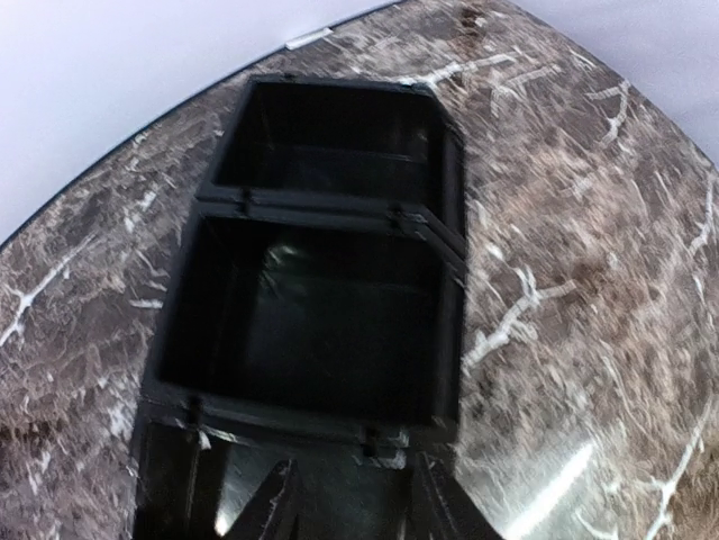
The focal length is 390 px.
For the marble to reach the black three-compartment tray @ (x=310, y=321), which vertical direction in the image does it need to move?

Up.

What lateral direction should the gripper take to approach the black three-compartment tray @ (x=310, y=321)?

Left.

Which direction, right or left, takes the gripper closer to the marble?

Right.

